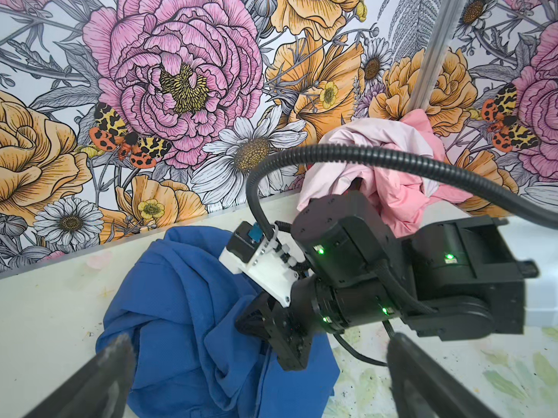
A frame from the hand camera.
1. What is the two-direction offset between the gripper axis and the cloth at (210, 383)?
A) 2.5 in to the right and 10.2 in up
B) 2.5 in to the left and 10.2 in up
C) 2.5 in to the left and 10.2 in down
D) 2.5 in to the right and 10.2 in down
C
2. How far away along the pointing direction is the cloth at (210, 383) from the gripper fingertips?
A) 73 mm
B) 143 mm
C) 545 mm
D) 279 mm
B
